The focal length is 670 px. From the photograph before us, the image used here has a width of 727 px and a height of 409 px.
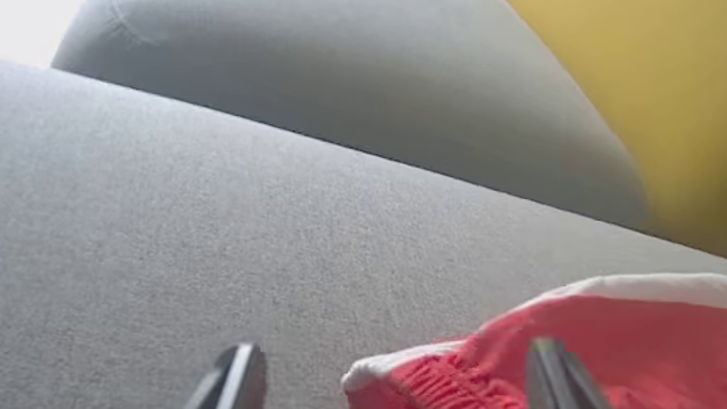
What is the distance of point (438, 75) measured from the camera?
622 millimetres

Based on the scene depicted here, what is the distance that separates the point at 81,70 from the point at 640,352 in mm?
462

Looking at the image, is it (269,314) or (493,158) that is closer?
(269,314)

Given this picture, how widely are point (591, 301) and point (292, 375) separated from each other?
11.9 centimetres

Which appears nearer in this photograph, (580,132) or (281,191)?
(281,191)

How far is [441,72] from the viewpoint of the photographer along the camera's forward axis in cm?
62.7

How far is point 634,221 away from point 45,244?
599mm

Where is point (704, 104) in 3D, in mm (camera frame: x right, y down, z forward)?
(362, -107, 711)

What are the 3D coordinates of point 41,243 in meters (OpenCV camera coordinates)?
(-0.111, 0.014, 0.234)

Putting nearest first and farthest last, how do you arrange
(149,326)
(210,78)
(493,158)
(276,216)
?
(149,326) < (276,216) < (210,78) < (493,158)

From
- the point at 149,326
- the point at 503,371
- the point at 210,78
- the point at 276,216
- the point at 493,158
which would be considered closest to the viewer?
the point at 503,371

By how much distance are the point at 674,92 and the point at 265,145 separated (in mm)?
576

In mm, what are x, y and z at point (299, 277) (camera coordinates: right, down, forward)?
(-25, 29, 267)

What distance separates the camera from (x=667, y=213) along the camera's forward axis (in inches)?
28.18

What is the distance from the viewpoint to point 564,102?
731 millimetres

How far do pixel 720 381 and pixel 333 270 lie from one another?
7.10 inches

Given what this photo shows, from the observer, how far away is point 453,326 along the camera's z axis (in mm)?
272

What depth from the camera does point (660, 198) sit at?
73.0cm

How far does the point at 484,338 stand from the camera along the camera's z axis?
19.8cm

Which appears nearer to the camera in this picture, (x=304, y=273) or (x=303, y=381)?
(x=303, y=381)

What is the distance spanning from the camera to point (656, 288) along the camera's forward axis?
289 mm

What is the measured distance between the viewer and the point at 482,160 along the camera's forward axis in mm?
605

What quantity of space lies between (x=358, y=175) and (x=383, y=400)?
19.7 cm
